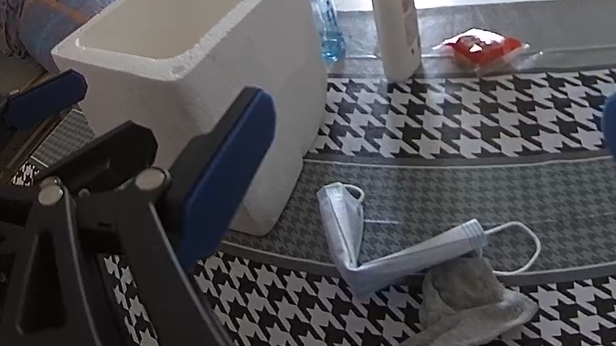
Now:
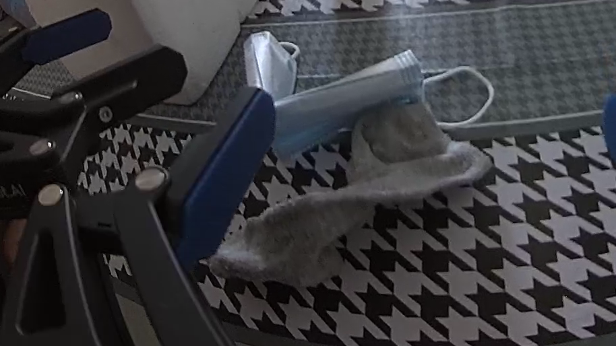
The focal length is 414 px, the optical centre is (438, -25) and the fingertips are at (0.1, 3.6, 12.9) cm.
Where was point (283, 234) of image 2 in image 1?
out of view
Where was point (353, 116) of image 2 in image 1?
[424, 269]
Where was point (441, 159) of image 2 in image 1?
[499, 306]
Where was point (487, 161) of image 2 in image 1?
[535, 306]
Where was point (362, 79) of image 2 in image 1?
[435, 246]
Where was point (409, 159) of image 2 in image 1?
[473, 306]
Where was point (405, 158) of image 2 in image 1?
[469, 305]
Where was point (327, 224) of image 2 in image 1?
out of view
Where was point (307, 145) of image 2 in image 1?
[380, 286]
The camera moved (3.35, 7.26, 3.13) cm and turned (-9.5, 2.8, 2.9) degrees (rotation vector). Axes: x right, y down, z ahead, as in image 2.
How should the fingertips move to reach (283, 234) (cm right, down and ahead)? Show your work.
Match in image 1: out of view, so can't triangulate
Estimated depth ≈ 12.2 cm
Right of the camera ≈ -5.7 cm
Down from the camera ≈ 9.5 cm
From the fingertips = (right, down, depth) − fingertips = (-5.7, 9.5, 12.2) − (0.1, 3.6, 12.9) = (-5.8, 5.9, -0.7) cm
Is that point where the fingertips would close? no
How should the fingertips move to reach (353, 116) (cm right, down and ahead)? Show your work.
Match in image 1: (424, 269)
Lens distortion: too large to triangulate
Estimated depth ≈ 20.3 cm
Right of the camera ≈ -4.4 cm
Down from the camera ≈ 7.3 cm
From the fingertips = (right, down, depth) − fingertips = (-4.4, 7.3, 20.3) − (0.1, 3.6, 12.9) = (-4.5, 3.7, 7.4) cm
Is that point where the fingertips would close? no
